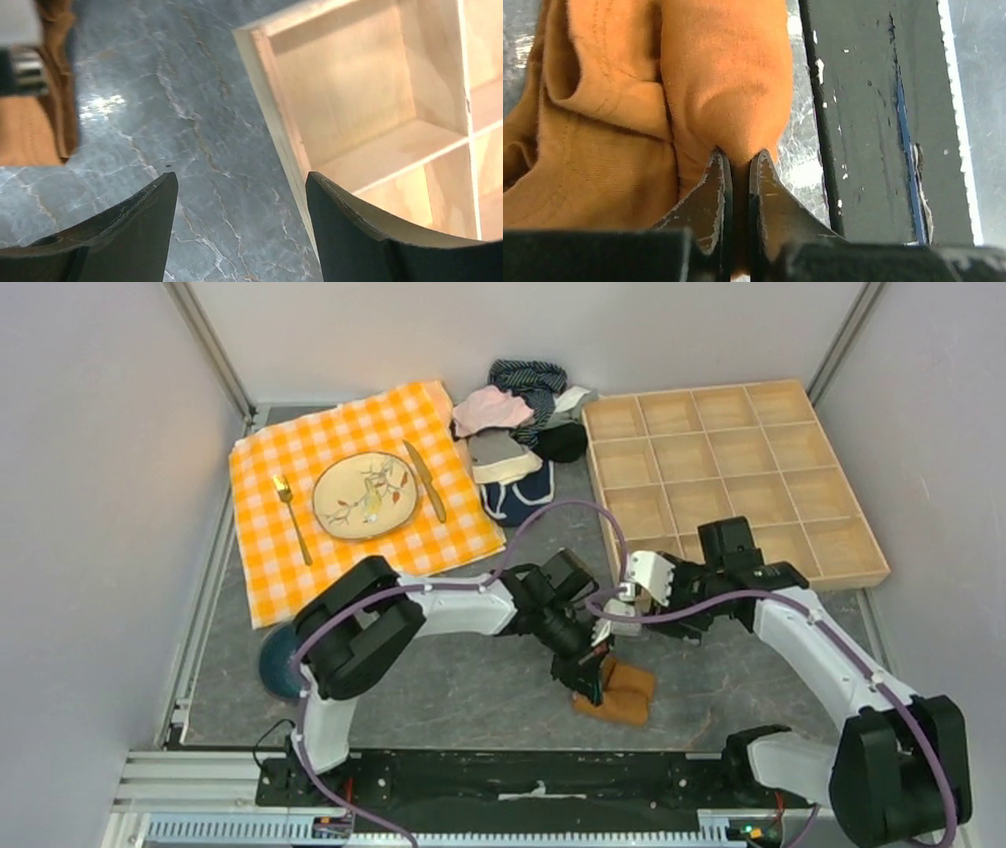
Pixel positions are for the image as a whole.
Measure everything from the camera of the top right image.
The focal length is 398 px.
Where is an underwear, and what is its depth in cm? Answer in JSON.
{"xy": [612, 80], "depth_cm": 13.5}
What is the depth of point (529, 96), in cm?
13.3
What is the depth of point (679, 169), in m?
0.15
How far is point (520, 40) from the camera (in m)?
0.14
